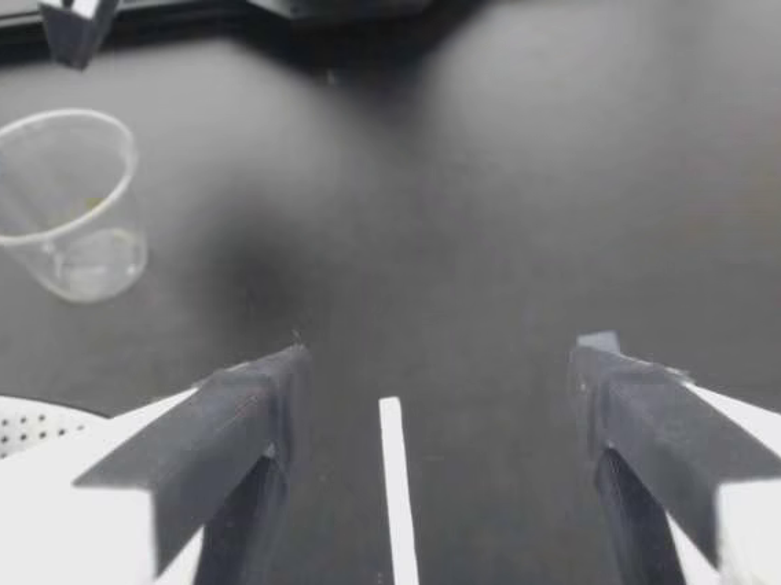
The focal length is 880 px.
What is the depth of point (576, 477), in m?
0.384
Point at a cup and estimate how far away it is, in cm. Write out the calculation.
Location: (59, 205)
Edge pixels: (64, 110), (64, 298)
Apparent size = 298 - 110 = 188 px
Physical size ≈ 9.6 cm
Distance from the camera = focal length × physical size / apparent size = 880 × 9.6 / 188 = 44.9 cm
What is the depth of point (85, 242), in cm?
41.7
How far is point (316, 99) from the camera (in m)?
0.535
